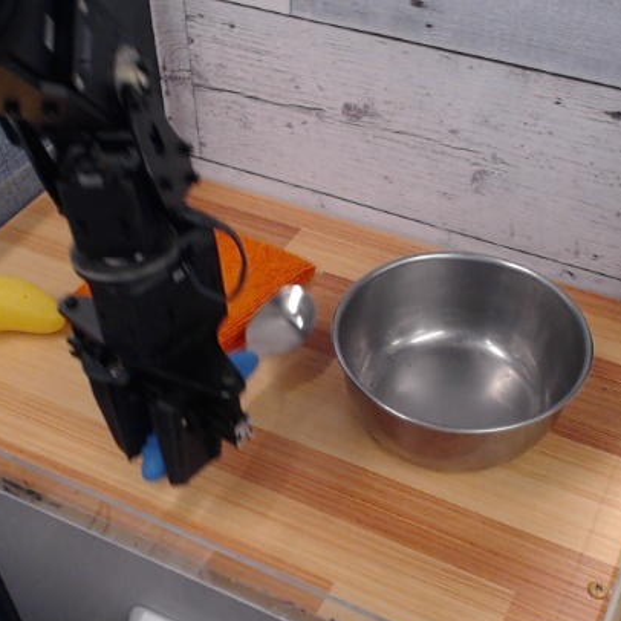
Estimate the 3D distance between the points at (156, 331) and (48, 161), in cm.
7.4
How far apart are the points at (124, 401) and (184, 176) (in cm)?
11.0
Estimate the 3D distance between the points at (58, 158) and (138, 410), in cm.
12.3
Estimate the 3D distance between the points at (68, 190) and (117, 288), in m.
0.038
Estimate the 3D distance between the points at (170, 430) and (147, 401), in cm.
4.4
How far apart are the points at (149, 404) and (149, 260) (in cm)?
9.8
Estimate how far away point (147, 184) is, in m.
0.328
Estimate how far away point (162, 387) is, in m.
0.380
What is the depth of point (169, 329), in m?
0.363
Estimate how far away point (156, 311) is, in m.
0.354
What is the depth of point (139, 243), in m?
0.331
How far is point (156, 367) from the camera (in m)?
0.362
